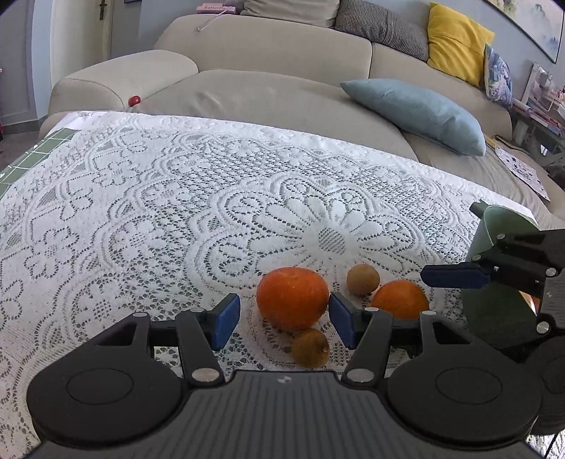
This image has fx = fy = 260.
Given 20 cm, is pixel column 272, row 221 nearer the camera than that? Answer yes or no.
No.
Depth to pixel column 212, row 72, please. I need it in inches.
Pixel column 212, row 72 sits about 31.3 in away.
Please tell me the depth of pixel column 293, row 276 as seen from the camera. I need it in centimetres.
16.0 cm.
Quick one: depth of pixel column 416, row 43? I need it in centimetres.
89.3 cm.
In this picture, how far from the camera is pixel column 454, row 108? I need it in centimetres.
Roughly 57.8 cm from the viewpoint.
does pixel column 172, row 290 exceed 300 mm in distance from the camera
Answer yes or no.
No.
